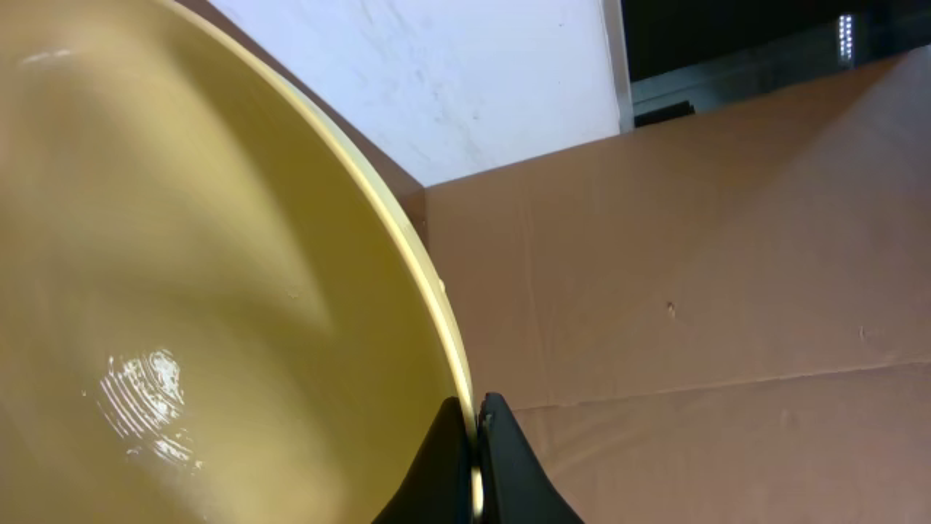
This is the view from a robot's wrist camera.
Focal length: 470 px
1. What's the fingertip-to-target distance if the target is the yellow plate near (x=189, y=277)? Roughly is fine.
Around 9cm to the yellow plate near (x=189, y=277).
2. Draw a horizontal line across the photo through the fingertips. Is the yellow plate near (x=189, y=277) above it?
Yes.
